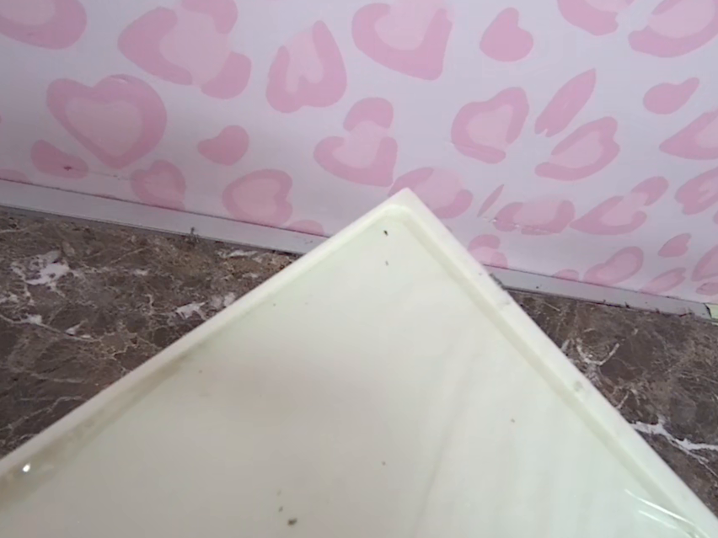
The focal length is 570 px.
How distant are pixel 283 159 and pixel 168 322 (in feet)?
0.463

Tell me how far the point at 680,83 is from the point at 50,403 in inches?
18.42

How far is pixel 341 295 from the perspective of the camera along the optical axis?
0.514ft

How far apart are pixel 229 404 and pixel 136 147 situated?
324 millimetres

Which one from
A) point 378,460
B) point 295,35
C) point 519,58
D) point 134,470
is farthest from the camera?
point 519,58

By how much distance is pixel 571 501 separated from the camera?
15.2 cm

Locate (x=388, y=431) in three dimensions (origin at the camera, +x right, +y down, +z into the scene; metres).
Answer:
(0.007, 0.038, 0.138)

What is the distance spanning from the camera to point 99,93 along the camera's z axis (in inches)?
14.42

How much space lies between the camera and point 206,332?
0.434 ft

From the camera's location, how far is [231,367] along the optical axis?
0.130 m

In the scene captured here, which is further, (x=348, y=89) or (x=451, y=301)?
(x=348, y=89)

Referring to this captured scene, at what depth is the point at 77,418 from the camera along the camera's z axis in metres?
0.111

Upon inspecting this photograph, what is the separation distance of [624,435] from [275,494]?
4.39 inches

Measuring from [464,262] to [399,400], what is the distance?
0.055 m

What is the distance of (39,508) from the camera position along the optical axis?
0.324ft

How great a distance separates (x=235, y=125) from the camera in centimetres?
40.0

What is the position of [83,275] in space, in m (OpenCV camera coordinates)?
(-0.184, 0.005, 0.371)

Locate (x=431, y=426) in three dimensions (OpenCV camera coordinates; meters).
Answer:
(0.019, 0.039, 0.145)

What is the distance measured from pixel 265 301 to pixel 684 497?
0.450ft

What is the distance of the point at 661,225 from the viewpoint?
55.1 cm

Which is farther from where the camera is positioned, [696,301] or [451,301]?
[696,301]

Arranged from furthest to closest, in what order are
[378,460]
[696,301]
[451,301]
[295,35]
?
[696,301]
[295,35]
[451,301]
[378,460]

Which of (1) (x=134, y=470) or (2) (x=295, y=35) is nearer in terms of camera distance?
(1) (x=134, y=470)
